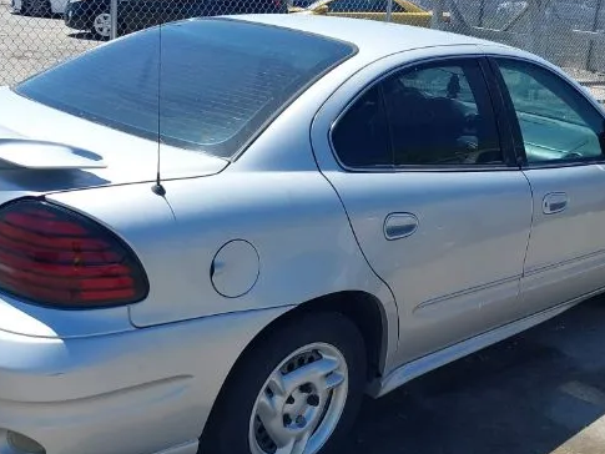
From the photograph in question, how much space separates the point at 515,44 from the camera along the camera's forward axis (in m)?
13.0

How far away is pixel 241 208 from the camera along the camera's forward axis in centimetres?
259

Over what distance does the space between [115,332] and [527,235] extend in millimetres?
2013

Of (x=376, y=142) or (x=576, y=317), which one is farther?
(x=576, y=317)

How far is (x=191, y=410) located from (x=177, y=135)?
3.09 feet

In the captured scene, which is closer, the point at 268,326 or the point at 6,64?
the point at 268,326

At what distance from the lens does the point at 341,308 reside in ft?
9.99

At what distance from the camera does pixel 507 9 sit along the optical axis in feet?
44.6

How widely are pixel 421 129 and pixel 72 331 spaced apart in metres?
1.66

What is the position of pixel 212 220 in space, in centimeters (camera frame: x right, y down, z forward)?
(-27, -2, 251)

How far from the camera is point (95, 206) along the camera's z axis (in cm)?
236

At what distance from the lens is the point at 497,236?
138 inches

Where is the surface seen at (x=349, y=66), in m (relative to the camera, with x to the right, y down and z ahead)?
(0.18, -0.61, 3.16)

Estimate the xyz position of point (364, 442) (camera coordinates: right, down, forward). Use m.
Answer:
(0.26, 0.89, 3.49)

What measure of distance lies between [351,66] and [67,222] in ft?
4.30

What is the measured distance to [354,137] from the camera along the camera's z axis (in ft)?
10.0

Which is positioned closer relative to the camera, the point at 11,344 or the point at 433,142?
the point at 11,344

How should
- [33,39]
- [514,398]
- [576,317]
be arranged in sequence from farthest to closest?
[33,39]
[576,317]
[514,398]

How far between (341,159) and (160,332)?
95 cm

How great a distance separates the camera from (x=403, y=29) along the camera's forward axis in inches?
153

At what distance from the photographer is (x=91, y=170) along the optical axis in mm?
2513

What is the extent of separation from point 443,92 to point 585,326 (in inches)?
82.6

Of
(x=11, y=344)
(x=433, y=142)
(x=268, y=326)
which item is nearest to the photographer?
(x=11, y=344)
